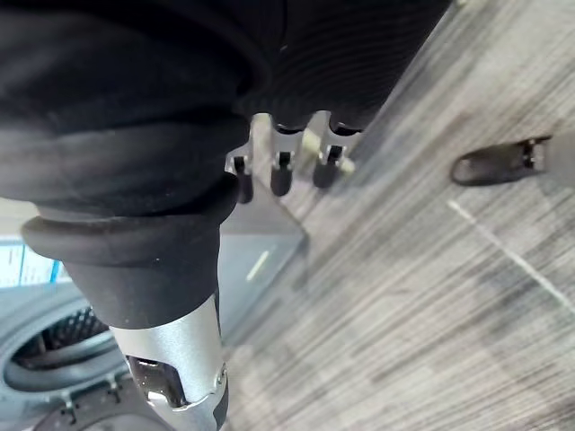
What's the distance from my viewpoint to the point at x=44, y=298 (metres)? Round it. The camera is 0.38 metres from the point at x=44, y=298.
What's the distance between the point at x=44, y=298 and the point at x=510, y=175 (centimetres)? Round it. Approximately 78 centimetres.
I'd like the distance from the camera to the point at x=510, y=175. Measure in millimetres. 483 millimetres.
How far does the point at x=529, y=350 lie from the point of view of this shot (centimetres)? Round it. The point at x=529, y=350 sits about 49 centimetres away.
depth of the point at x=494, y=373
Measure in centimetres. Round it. Close to 52 centimetres.
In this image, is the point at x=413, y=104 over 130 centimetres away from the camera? No.
